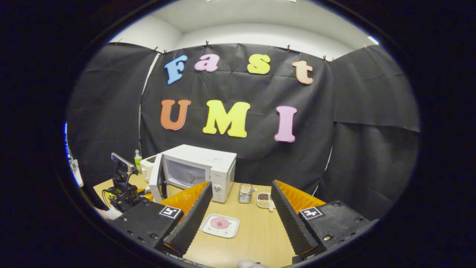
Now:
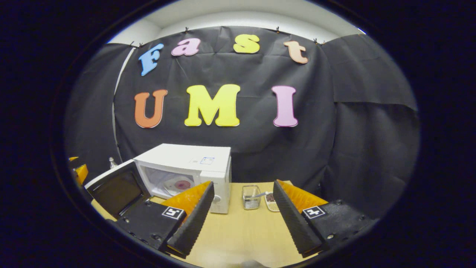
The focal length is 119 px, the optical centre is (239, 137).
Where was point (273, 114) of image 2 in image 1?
[275, 130]
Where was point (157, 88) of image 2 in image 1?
[181, 97]
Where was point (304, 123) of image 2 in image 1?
[302, 139]
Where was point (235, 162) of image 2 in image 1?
[238, 165]
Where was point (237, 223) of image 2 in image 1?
[229, 211]
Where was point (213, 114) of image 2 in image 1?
[226, 126]
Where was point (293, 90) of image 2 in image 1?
[294, 110]
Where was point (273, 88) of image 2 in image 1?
[277, 108]
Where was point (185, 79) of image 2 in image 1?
[206, 93]
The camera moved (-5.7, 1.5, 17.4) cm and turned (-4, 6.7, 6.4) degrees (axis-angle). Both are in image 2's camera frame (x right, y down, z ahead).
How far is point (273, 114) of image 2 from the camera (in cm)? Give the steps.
Same point in image 1: (275, 130)
Lens distortion: small
Corrected for the turn = (275, 130) rotated by (4, -6.7, -6.4) degrees = (259, 119)
Parallax in x = 259 - 273 = -14 px
Pixels from centre = 259 - 239 = 20 px
Depth = (focal length · move right - pixels from centre · move ahead) / parallax = (119 · (-5.7) - 20 · 17.4) / (-14) = (-678.3 - 348) / (-14) = -1026.3 / (-14) = 73.3 cm
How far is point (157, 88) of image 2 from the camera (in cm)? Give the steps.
Same point in image 1: (181, 97)
Lens distortion: too large to triangulate
Depth by eye ≈ 61.5 cm
